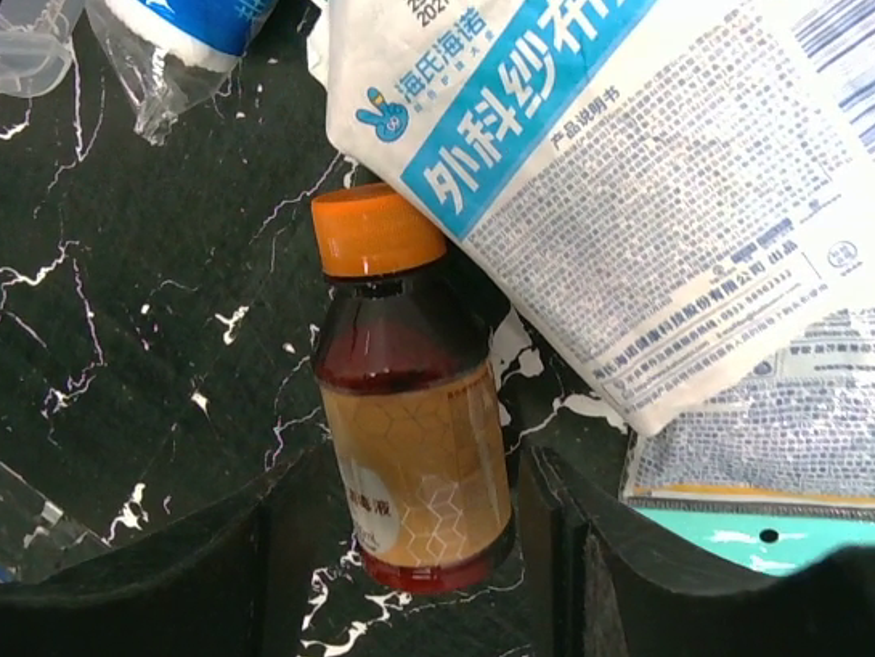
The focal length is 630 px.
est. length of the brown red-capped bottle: 98 millimetres.
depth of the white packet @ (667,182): 114 millimetres.
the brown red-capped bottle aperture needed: 39 millimetres.
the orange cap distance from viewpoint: 131 millimetres.
